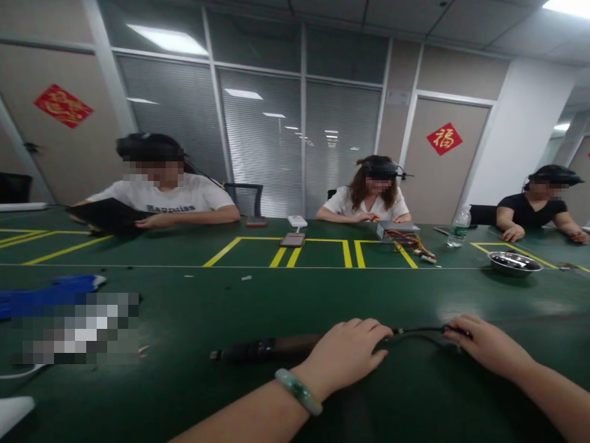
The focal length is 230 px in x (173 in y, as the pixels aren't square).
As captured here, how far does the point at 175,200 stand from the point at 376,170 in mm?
958

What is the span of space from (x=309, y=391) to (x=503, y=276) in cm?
70.7

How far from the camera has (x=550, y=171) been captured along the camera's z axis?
96.4 cm

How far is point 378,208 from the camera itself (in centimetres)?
125.5

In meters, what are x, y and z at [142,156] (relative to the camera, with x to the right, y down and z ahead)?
(-0.562, -0.334, 1.187)

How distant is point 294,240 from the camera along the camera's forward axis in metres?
0.90

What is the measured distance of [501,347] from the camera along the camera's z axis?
25.9 centimetres

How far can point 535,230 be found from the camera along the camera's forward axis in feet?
3.61

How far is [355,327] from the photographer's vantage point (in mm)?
341

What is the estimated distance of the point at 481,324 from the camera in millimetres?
296

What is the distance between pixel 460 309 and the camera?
0.54 m

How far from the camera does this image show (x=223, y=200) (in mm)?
1296

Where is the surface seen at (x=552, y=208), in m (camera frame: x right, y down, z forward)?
(1.662, -0.136, 1.102)

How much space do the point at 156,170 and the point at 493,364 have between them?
138.5 cm

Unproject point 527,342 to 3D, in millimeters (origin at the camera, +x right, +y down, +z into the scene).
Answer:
(654, 467, 471)

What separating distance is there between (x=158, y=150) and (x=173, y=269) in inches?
30.23
